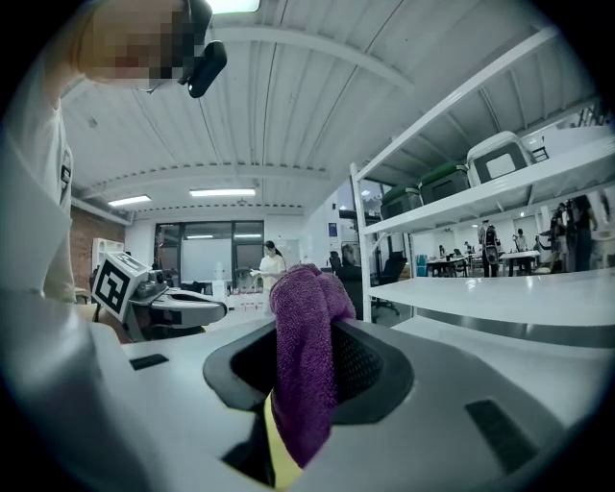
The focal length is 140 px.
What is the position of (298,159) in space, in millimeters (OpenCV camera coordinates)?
(-152, -1424, 2197)

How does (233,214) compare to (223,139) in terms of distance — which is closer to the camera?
(223,139)

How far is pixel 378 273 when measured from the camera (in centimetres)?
522.0

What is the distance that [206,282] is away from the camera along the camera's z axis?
359.0cm

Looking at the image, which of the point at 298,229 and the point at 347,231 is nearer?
the point at 298,229

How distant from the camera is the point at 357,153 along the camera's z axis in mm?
1736

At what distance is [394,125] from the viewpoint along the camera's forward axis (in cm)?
115.7

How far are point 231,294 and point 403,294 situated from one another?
4157mm

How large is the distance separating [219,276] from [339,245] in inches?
141.49

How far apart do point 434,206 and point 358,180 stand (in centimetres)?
63.6

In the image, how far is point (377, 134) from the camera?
54.32 inches

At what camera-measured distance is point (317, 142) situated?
183.5 cm

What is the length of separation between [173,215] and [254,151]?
11.673 feet

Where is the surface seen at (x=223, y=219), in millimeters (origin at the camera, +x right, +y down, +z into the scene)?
(-2465, -780, 3889)

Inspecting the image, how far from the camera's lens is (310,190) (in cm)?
334.9

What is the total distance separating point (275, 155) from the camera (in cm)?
203.0

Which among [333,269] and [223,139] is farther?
[333,269]

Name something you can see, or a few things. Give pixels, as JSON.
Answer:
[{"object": "cloth", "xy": [304, 365]}]
